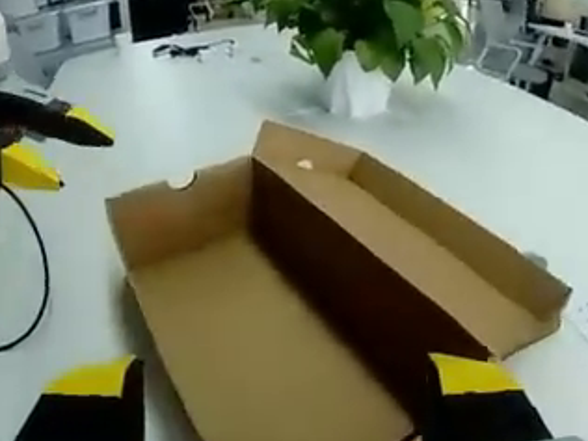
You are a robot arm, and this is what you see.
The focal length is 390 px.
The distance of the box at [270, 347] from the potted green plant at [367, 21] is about 49.9 cm.
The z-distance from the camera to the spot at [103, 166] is 56.4 cm.
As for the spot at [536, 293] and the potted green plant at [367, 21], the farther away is the potted green plant at [367, 21].
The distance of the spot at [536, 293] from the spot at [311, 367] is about 21.0 cm.
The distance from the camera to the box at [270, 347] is 30.3 cm.
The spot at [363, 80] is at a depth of 65.8 cm.
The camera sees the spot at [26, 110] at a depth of 25.8 cm.
